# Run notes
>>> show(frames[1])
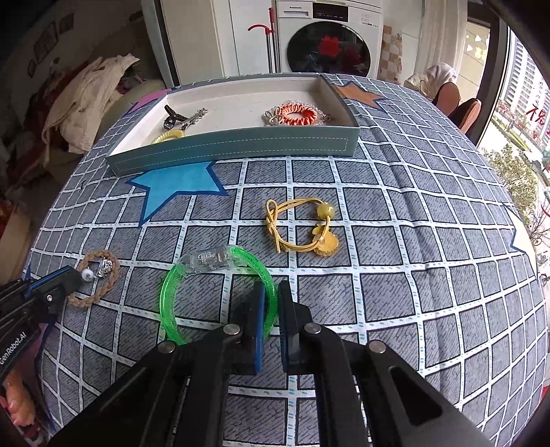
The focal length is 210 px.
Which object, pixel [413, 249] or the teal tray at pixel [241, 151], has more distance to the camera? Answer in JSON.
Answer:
{"result": "teal tray at pixel [241, 151]"}
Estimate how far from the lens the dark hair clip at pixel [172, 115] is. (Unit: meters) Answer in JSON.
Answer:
{"result_m": 0.248}
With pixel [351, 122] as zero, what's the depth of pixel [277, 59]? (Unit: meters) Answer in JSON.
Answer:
{"result_m": 0.666}
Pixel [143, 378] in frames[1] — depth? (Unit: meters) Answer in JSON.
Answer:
{"result_m": 0.048}
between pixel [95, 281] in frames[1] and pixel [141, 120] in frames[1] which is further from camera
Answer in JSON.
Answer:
{"result": "pixel [141, 120] in frames[1]"}
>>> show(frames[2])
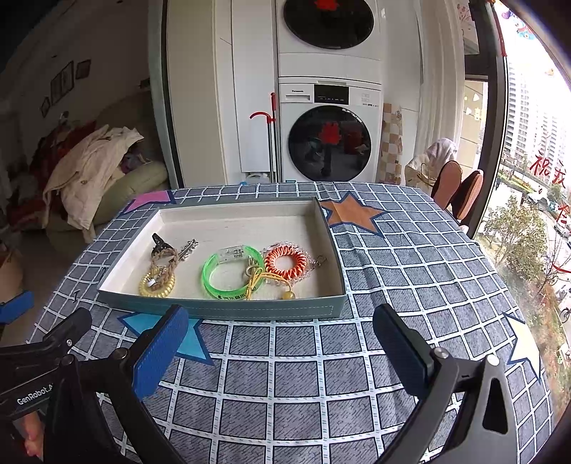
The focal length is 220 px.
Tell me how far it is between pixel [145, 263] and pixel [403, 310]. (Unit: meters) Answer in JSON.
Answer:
{"result_m": 0.355}
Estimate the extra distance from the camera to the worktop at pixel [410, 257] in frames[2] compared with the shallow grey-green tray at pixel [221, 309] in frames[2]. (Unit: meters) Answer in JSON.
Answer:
{"result_m": 0.081}
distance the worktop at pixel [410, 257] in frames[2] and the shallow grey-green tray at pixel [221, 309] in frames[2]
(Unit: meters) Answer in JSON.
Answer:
{"result_m": 0.266}
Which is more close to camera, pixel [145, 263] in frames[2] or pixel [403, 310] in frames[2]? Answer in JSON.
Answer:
{"result": "pixel [403, 310] in frames[2]"}
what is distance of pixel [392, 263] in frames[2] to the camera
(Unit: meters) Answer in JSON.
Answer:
{"result_m": 0.276}
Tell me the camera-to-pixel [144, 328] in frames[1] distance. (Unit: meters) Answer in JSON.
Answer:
{"result_m": 0.120}
